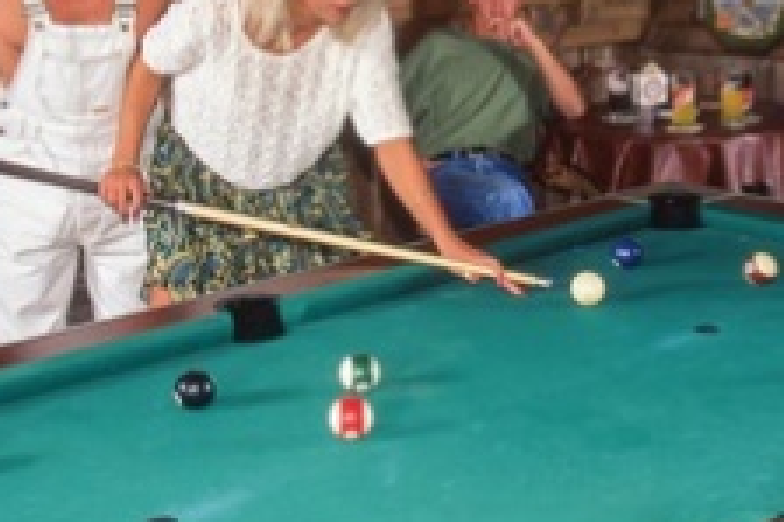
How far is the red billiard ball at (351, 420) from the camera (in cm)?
180.4
